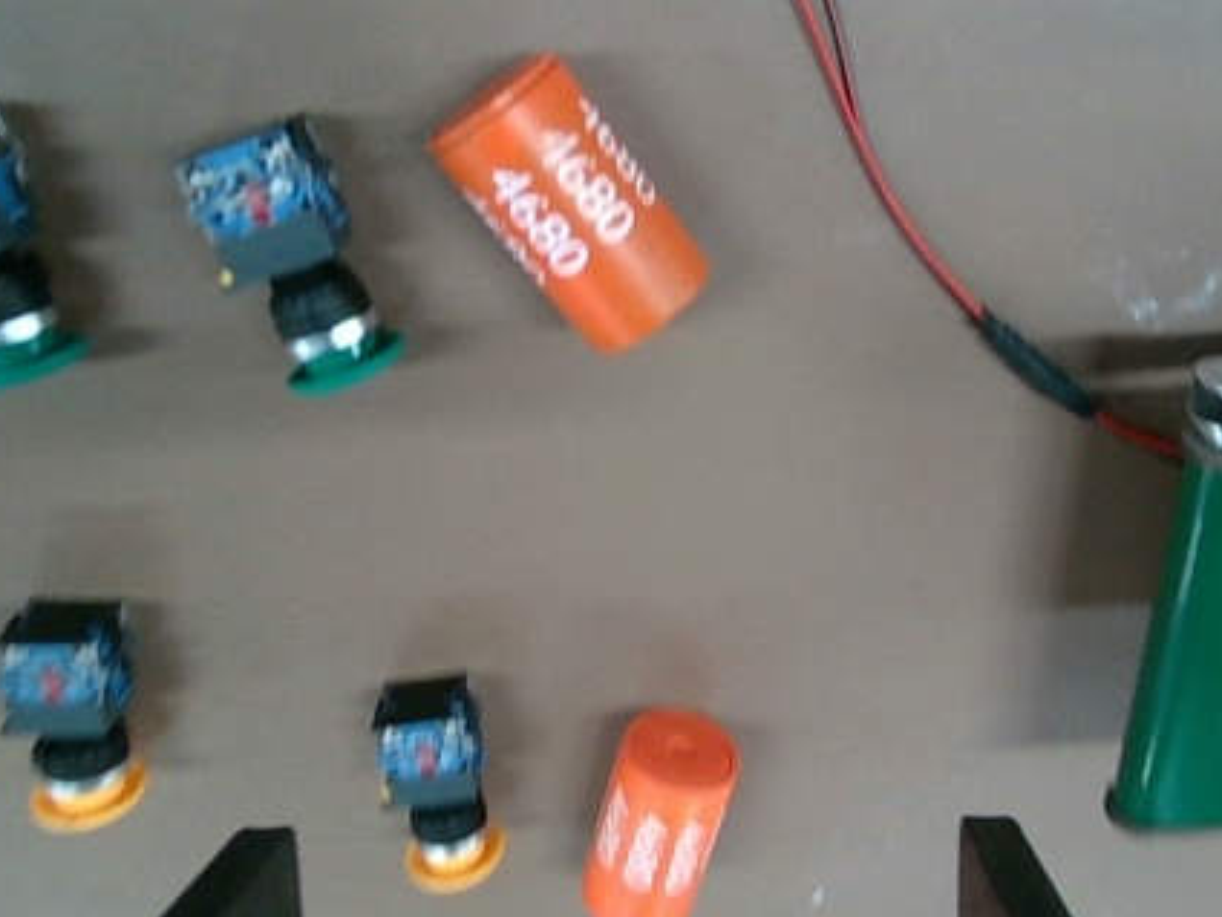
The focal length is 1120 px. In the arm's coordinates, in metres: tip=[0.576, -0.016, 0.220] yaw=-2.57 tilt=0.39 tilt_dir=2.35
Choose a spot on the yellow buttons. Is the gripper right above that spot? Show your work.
Yellow buttons: pixel (67, 716)
Spot straight below the gripper: (613, 346)
Offset right in the image ≈ -0.198 m
Offset up in the image ≈ -0.130 m
Image right, in the arm's axes = (cos(yaw), sin(yaw)) = (cos(-2.57), sin(-2.57)) = (-0.841, -0.541)
Image up, in the arm's axes = (-sin(yaw), cos(yaw)) = (0.541, -0.841)
Move = offset right × image right + offset up × image up = -0.198 × (-0.841, -0.541) + (-0.130) × (0.541, -0.841) = (0.096, 0.216) m
Target = tip + move = (0.576, -0.016) + (0.096, 0.216) = (0.672, 0.200) m
Length of the move = √(0.096² + 0.216²) = 0.236 m
Lined up (within 0.02 m)? 0.236 ≥ 0.02, so no
